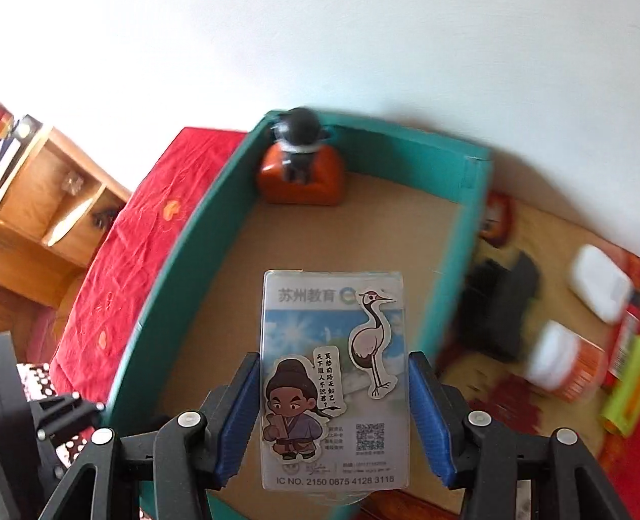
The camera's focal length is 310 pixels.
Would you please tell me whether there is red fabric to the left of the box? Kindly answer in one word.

Yes

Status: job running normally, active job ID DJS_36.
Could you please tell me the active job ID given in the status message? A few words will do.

Job ID DJS_36

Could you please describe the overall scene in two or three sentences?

A black gripper with blue pads holds a card decorated with cartoon stickers above a shallow teal-sided box. Inside the box, near the far end, is an orange object with a black rounded top. Red fabric lies to the left, assorted small items sit on the surface to the right, and a pale wall is behind.

Say the depth of the point at (142, 135). [mm] Leave out the unit.

492

Which is the more distant of the card located at (333, 379) and the bottle located at (563, 359)?

bottle

